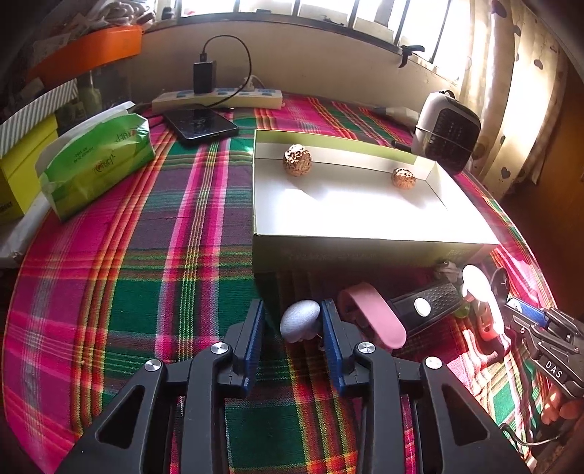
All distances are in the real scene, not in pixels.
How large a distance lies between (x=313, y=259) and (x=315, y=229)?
1.74 inches

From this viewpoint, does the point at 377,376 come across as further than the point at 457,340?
No

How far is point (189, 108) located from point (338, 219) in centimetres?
32.5

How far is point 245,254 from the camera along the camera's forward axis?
5.93 inches

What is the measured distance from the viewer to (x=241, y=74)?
411 mm

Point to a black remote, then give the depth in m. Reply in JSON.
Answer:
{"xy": [423, 304], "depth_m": 0.121}

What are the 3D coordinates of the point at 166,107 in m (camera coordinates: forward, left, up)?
(0.313, 0.234, 0.264)

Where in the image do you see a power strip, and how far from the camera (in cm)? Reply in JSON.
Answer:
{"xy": [216, 96], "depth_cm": 32.3}

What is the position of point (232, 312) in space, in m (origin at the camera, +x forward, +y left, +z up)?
(0.125, 0.035, -0.038)

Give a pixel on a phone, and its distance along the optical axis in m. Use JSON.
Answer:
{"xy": [200, 125], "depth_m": 0.256}

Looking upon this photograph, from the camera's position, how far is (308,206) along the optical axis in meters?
0.190

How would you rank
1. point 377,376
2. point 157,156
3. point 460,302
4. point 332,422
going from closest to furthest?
point 377,376 < point 332,422 < point 460,302 < point 157,156

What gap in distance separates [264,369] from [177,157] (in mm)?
229

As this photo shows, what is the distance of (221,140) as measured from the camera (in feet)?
0.816

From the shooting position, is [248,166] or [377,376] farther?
[248,166]

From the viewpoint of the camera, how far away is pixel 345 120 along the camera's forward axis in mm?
387

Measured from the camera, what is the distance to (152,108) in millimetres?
311

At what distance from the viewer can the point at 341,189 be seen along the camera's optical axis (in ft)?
0.704

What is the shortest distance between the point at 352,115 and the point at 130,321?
0.522 m

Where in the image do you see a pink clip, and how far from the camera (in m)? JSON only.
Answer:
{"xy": [372, 318], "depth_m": 0.111}

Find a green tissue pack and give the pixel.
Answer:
(97, 164)

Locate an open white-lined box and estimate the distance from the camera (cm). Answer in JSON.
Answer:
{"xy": [365, 239], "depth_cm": 12.6}

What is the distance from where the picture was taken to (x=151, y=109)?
332 millimetres
